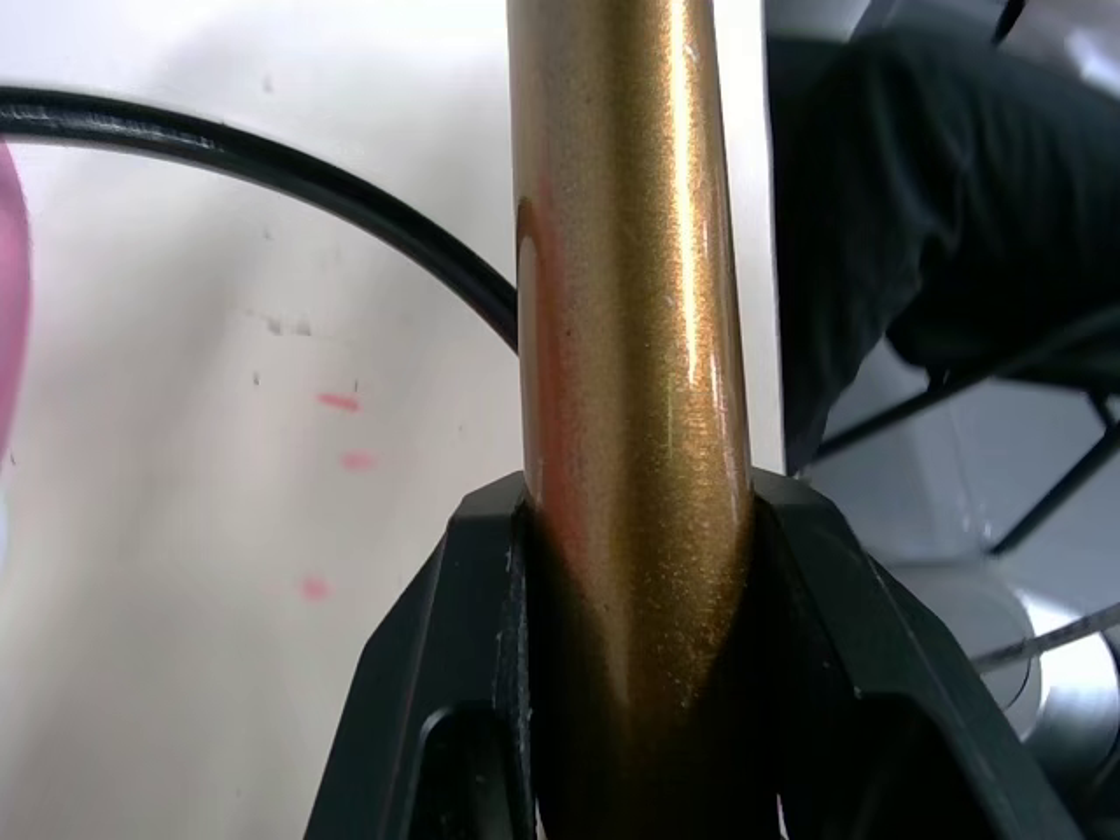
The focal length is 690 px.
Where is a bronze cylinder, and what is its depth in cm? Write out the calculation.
Location: (632, 363)
Opposite edges: (524, 422), (744, 414)
Size in the image = sqrt((744 - 524)**2 + (422 - 414)**2) = 220 px
True size ~ 2.4 cm
Distance = focal length * true size / size in the image = 690 * 2.4 / 220 = 7.5 cm
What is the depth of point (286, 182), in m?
0.126
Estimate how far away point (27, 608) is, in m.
0.135
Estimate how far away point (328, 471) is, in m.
0.167
